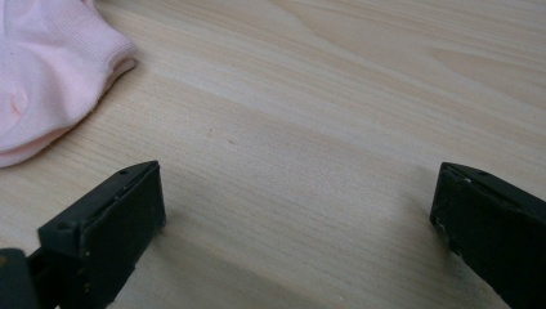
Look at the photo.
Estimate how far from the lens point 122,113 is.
approx. 11.8 cm
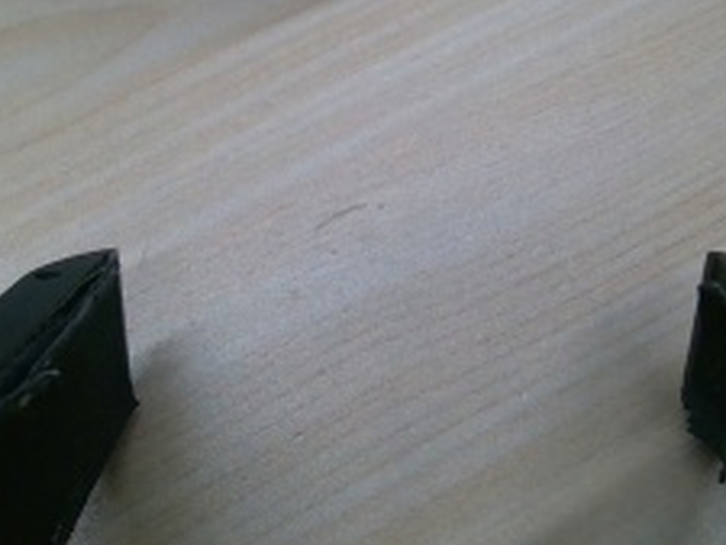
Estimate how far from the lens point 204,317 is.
approx. 10.9 cm
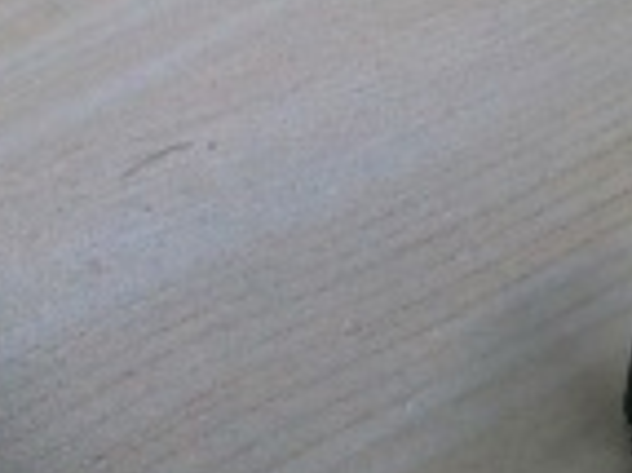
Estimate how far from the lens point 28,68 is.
approx. 11.9 cm
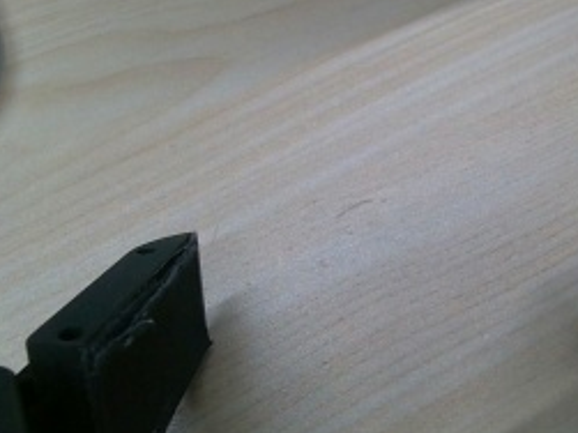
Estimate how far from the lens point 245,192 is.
approx. 12.2 cm
